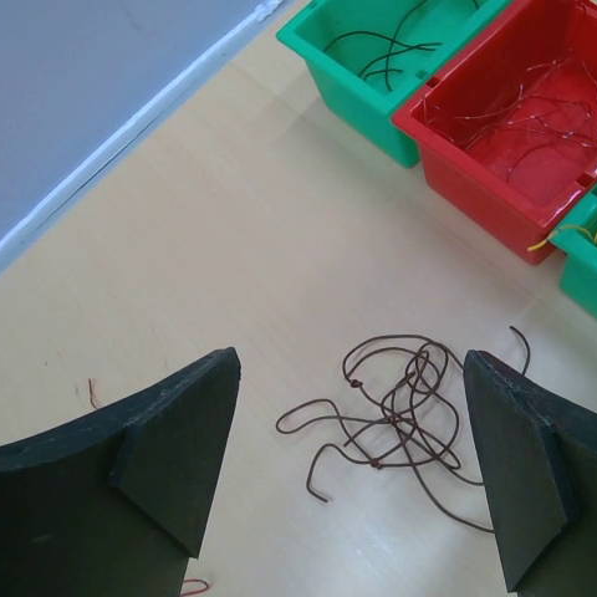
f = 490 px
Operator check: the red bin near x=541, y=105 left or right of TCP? Right
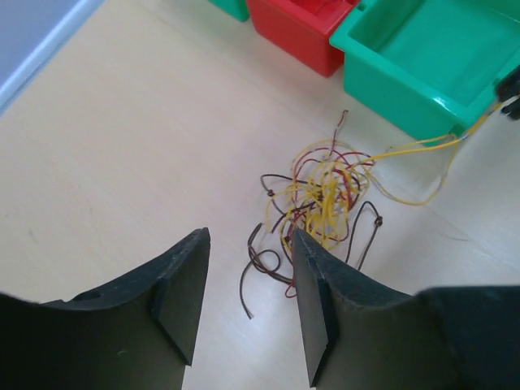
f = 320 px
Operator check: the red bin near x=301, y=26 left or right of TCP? Right
